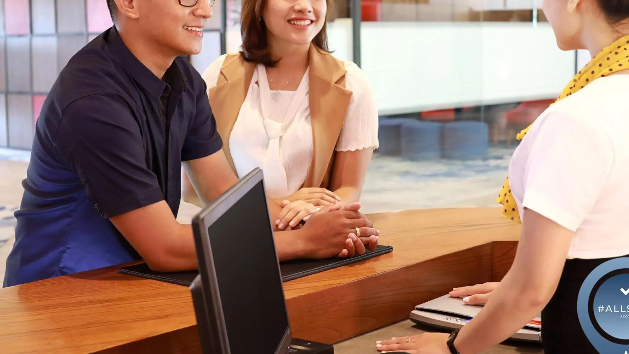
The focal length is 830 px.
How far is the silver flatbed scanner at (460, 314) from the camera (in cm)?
201.8
